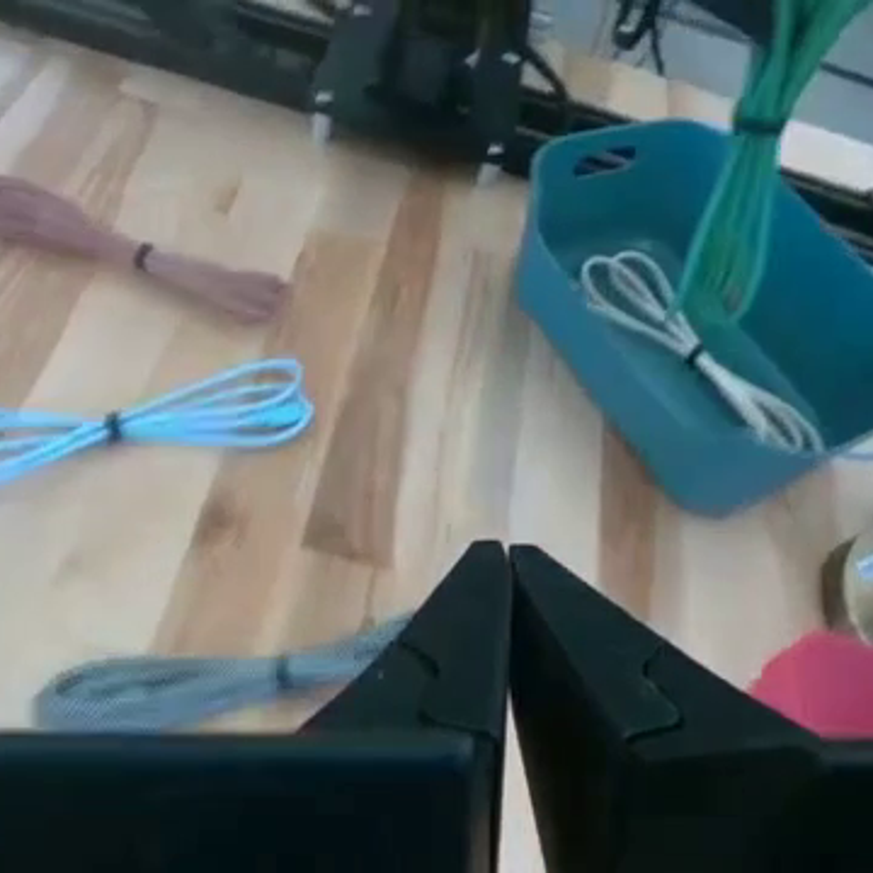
Distance between end-effector fingertips and the teal bin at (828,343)? No need to be exact. -> Distance is 375 mm.
